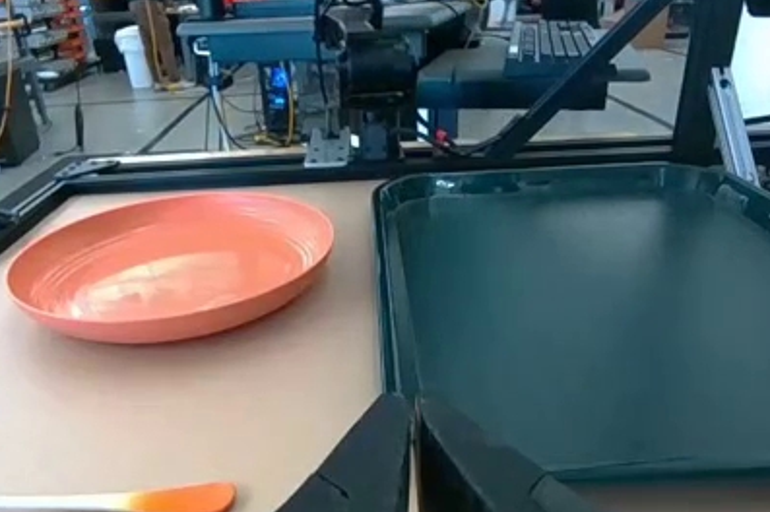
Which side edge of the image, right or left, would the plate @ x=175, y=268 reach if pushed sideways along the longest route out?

Right.

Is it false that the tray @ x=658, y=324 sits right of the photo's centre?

No.

